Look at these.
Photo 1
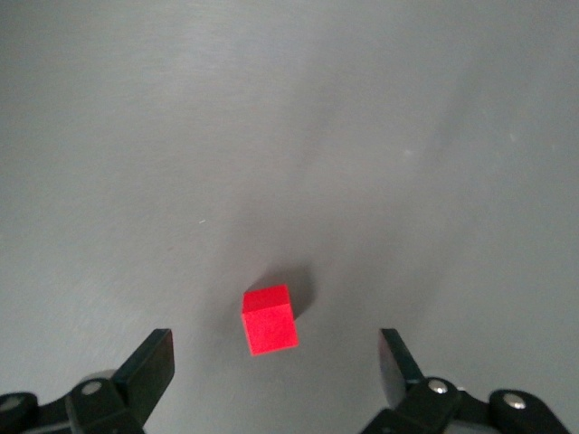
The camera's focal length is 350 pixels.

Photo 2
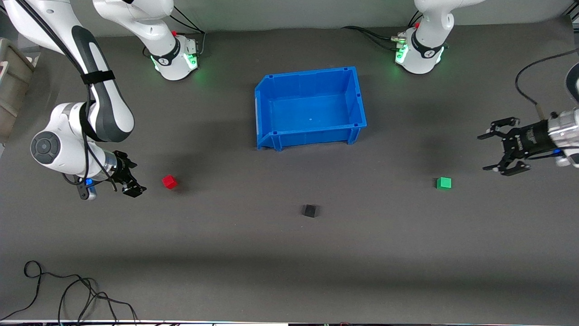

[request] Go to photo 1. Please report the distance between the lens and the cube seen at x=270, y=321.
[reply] I'd say 9.5 inches.
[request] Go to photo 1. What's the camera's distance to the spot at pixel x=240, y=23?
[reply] 9.4 inches, roughly.
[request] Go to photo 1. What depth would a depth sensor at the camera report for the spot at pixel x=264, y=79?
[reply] 9.7 inches, roughly.
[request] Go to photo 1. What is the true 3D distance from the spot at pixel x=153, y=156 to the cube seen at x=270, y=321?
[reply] approx 5.7 inches
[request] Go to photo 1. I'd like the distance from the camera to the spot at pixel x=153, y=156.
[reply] 9.9 inches, roughly.
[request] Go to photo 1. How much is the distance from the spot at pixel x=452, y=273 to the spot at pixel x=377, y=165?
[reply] Somewhere around 4.4 inches.
